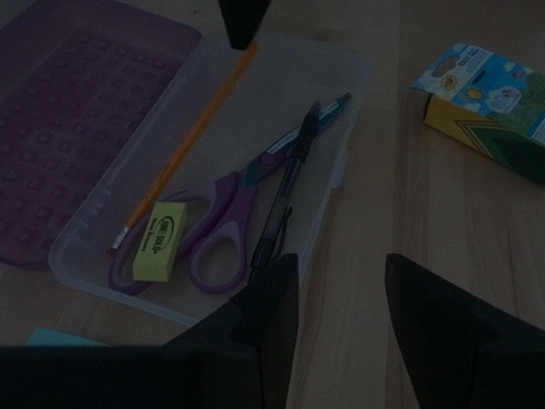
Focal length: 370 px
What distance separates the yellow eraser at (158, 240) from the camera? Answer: 215 millimeters
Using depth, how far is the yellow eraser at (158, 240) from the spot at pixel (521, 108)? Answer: 246 millimeters
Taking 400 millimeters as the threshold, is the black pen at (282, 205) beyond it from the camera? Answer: No
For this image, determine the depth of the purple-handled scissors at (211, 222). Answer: 230 millimeters
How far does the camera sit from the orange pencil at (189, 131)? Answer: 280 millimeters
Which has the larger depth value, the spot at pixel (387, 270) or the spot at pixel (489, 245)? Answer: The spot at pixel (489, 245)
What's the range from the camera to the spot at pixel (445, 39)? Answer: 317 millimeters
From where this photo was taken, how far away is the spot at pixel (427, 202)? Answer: 234 millimeters
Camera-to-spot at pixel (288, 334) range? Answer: 84 millimeters
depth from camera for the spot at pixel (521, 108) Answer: 229 millimeters
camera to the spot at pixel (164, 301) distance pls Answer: 217 millimeters
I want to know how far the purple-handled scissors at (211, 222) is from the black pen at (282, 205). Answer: 44 millimeters
